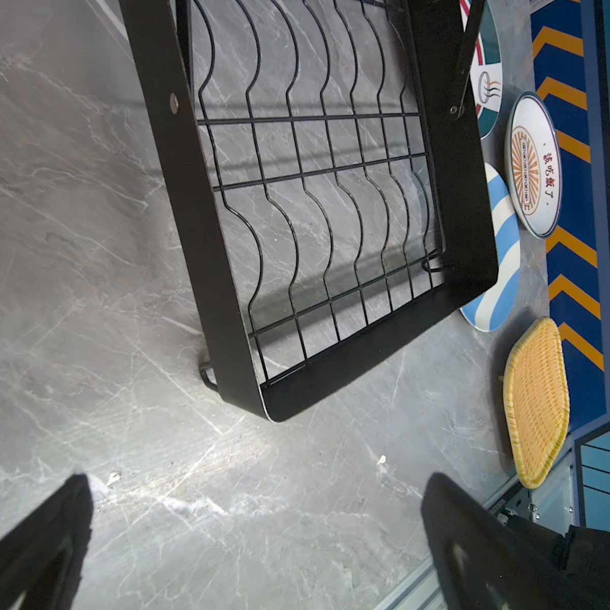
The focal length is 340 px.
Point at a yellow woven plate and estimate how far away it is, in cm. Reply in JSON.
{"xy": [535, 377], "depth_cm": 48.9}
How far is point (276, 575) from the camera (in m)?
0.260
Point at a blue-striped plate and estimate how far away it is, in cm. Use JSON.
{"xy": [487, 312], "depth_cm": 44.6}
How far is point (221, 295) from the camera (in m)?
0.170
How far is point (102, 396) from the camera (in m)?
0.196
